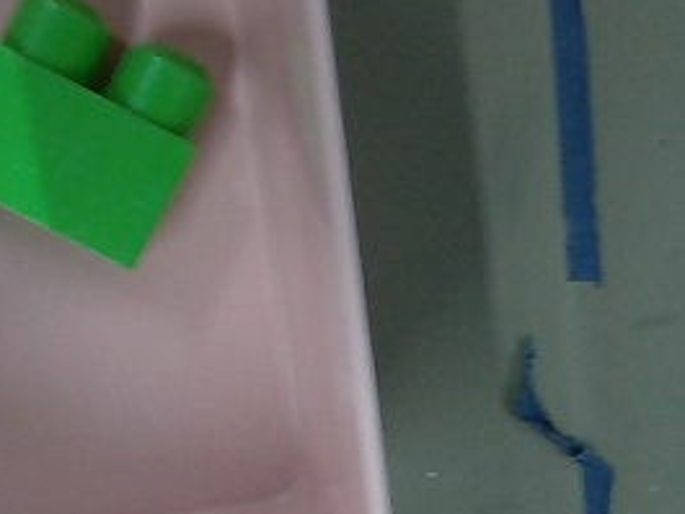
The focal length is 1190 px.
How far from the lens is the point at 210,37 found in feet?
1.122

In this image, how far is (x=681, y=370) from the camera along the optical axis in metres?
0.376

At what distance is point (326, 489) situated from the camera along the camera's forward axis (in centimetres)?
31.5

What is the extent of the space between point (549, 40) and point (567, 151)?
1.27 inches

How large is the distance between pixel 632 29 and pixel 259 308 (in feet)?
0.437

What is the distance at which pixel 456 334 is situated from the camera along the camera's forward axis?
0.365 m

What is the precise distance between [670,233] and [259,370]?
0.419ft

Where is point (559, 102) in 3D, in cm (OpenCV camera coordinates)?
(6.2, -4.4, 36.2)

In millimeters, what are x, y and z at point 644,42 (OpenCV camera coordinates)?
(86, -61, 365)

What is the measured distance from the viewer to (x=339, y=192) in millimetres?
254

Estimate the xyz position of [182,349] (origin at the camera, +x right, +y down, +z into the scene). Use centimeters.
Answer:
(-4.7, 2.7, 35.0)

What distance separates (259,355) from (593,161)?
11.2 centimetres

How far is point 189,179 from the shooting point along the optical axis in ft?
1.131

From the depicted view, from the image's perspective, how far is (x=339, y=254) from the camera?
25.6 centimetres

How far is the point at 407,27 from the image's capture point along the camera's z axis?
0.354 meters

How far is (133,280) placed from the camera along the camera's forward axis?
34.5 centimetres

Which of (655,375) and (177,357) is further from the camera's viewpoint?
(655,375)

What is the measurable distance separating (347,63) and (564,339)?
0.105m

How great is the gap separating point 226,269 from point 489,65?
9.6cm
